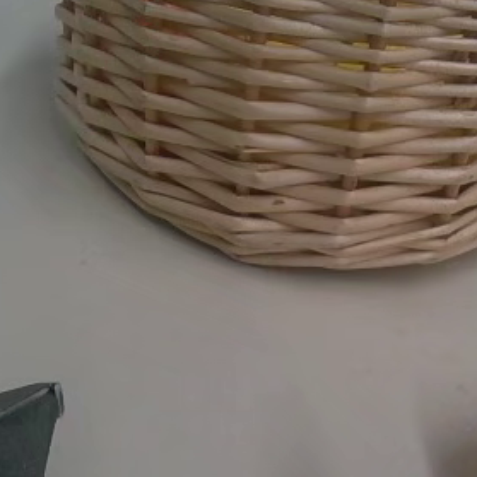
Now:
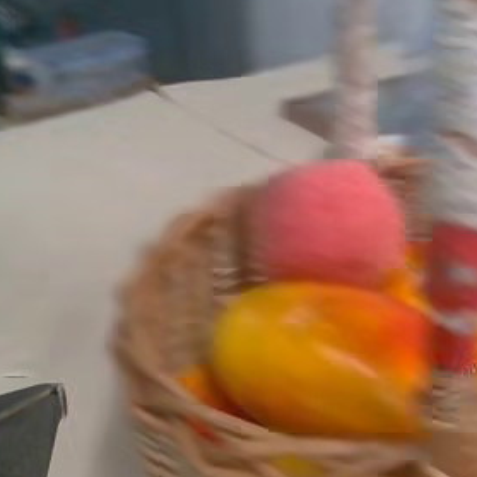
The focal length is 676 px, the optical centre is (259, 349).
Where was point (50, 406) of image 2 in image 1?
on the gripper
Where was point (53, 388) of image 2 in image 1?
on the gripper
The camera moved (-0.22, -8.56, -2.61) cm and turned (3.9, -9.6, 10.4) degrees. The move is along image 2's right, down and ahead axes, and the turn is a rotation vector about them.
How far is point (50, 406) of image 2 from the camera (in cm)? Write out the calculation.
In image 1: it moves with the camera, so can't triangulate
Depth ~ 9.8 cm
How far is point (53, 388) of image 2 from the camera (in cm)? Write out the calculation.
In image 1: it moves with the camera, so can't triangulate
Depth ~ 10.0 cm
